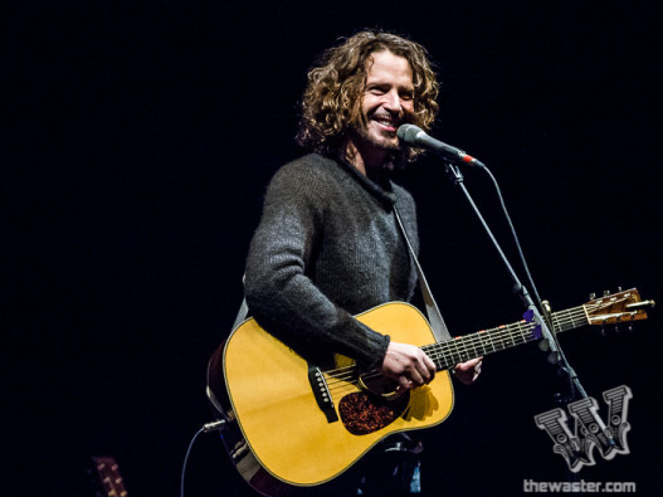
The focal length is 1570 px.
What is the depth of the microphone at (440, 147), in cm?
371.5
